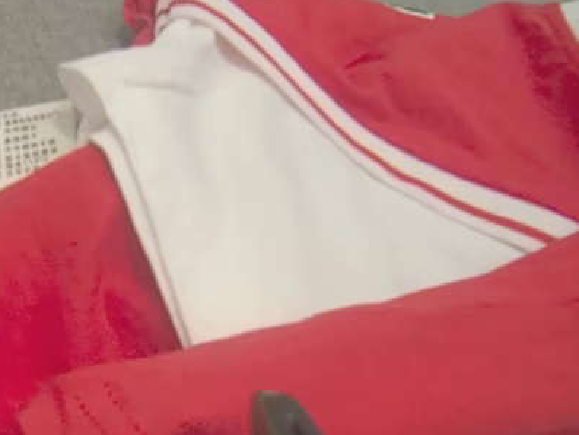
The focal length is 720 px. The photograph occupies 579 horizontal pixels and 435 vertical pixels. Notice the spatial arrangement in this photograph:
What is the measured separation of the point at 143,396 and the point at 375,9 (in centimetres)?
17.0

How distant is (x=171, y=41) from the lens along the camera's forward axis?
185 mm

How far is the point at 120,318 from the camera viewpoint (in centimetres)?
14.9

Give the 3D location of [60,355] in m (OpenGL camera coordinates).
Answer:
(-0.047, -0.028, -0.142)

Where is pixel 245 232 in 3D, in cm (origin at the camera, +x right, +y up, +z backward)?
(-1.0, -0.3, -16.7)

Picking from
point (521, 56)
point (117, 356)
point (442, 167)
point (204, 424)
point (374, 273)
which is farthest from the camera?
point (521, 56)

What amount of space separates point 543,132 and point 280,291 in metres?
0.119

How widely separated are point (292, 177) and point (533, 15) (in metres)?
0.131

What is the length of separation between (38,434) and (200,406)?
29 millimetres

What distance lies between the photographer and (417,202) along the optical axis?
0.685ft

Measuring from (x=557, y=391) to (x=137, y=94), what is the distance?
10.9 cm

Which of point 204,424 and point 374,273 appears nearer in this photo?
point 204,424

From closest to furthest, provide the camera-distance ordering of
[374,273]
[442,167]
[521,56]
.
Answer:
[374,273] → [442,167] → [521,56]

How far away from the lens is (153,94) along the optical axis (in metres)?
0.168

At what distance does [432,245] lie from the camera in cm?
20.0

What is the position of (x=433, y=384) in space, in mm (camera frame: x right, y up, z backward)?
(28, -32, -143)

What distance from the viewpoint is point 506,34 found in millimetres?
270

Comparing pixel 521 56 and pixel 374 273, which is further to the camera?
pixel 521 56

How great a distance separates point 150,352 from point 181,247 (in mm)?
24

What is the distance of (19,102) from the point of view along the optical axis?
0.192 metres

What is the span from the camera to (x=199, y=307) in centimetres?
14.9

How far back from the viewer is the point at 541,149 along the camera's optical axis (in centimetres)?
24.0
